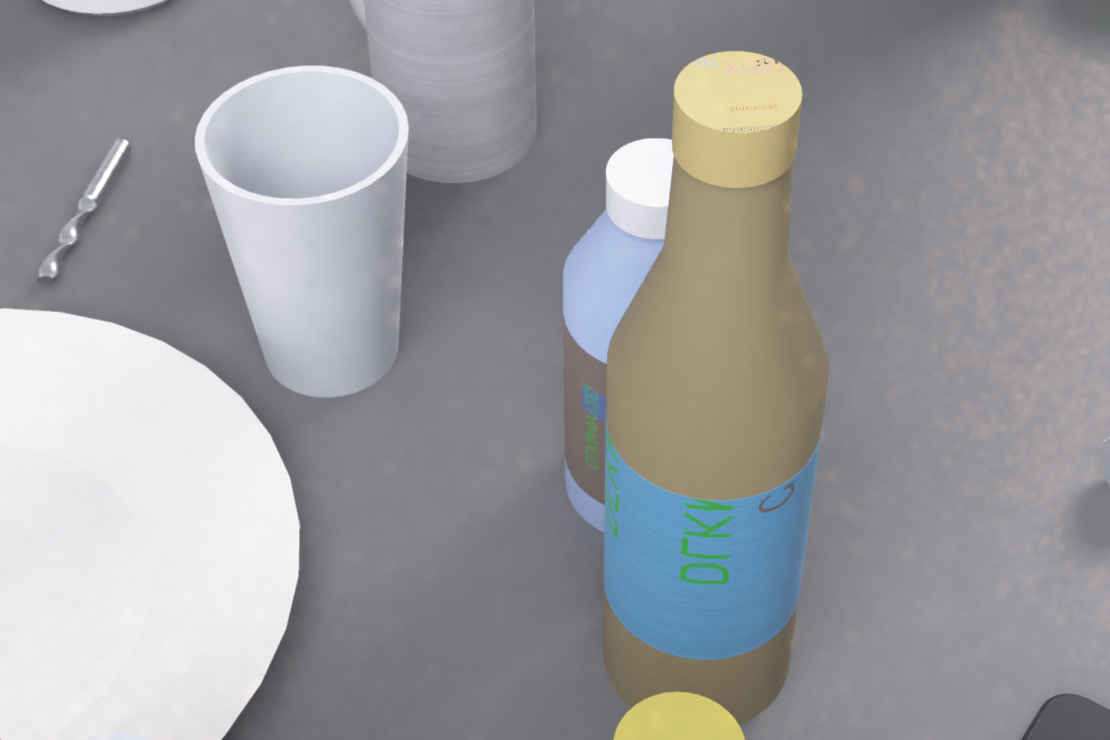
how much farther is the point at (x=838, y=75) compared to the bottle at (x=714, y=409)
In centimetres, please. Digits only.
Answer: 32
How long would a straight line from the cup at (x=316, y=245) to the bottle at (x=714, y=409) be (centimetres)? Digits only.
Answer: 19
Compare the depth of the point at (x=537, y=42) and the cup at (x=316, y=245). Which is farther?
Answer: point at (x=537, y=42)
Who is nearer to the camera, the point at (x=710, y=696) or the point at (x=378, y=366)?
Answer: point at (x=710, y=696)
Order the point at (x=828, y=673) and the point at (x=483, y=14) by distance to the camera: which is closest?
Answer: point at (x=828, y=673)
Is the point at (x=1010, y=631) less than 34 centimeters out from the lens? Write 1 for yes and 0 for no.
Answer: 0
